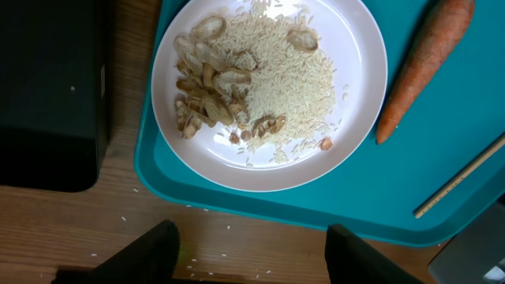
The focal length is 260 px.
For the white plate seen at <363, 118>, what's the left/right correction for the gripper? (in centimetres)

right: 9.9 centimetres

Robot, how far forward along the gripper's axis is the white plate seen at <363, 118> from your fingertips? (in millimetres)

145 millimetres

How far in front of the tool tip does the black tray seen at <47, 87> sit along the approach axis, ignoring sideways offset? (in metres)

0.130 metres

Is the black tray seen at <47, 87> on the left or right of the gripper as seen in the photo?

left

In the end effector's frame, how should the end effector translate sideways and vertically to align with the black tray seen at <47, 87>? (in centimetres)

left: 16.4 centimetres, up: 2.2 centimetres

